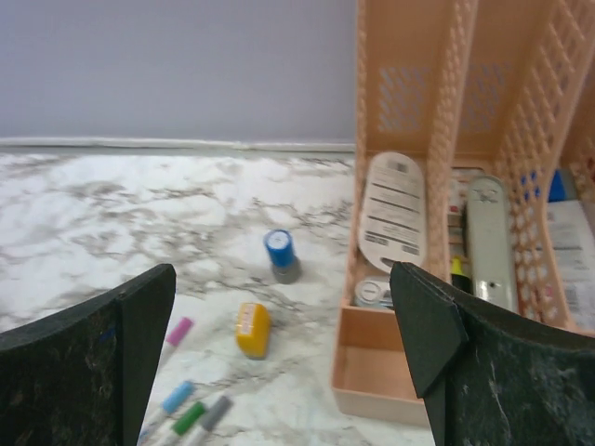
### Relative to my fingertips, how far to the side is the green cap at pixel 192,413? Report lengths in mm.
left by 91 millimeters

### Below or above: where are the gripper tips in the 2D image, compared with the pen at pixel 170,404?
above

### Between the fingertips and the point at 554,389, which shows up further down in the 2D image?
the point at 554,389

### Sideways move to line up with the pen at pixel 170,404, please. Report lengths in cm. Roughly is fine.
left by 11 centimeters

